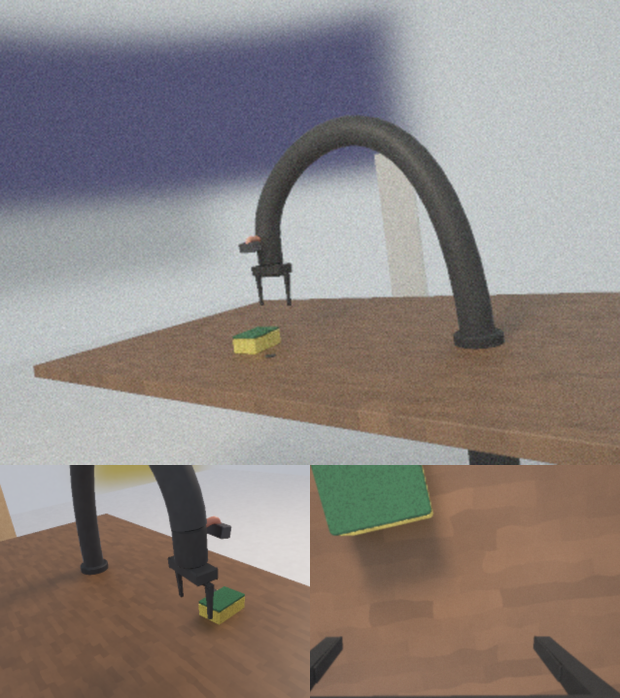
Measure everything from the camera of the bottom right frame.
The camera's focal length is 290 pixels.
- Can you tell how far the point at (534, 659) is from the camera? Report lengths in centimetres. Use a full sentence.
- The estimated depth of the point at (534, 659) from the camera is 22.9 cm.
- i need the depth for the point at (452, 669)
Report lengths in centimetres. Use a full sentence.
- Looking through the camera, the point at (452, 669) is about 22.5 cm away.
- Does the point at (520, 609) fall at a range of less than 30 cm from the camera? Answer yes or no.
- Yes.
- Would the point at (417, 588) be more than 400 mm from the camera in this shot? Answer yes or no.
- No.
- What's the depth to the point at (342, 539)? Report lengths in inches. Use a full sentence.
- The point at (342, 539) appears at a camera distance of 8.0 in.
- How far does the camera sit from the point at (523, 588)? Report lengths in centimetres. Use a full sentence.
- The point at (523, 588) has a depth from the camera of 21.9 cm.
